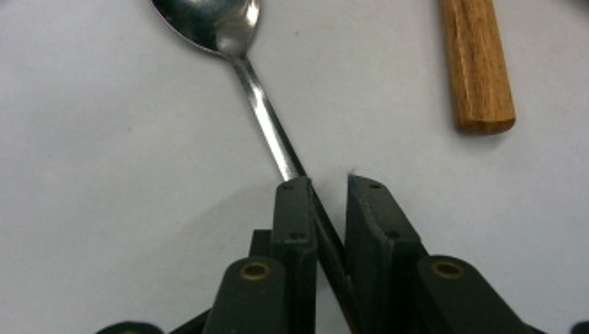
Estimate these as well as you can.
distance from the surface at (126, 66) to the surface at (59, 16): 31 mm
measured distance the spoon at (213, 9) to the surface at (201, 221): 67 mm
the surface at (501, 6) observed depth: 133 mm
